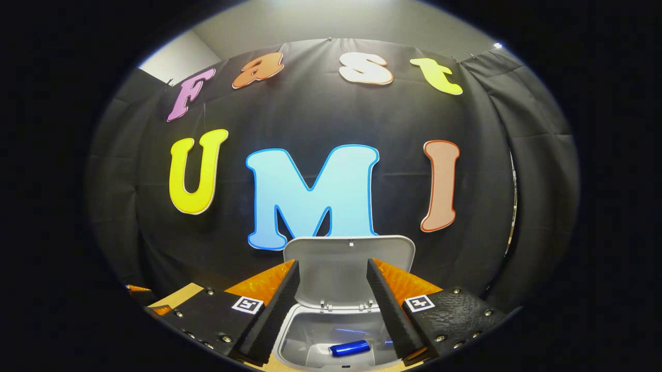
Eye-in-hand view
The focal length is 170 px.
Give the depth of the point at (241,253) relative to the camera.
Approx. 40.0 centimeters.
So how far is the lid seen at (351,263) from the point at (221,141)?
Approx. 48.8 centimeters.
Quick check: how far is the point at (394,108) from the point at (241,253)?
Approx. 65.6 centimeters.
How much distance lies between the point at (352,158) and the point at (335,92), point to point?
Approx. 24.5 centimeters.
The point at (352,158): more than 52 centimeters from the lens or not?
No.
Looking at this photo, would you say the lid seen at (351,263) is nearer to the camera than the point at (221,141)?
Yes.
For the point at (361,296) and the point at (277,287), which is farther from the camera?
The point at (361,296).
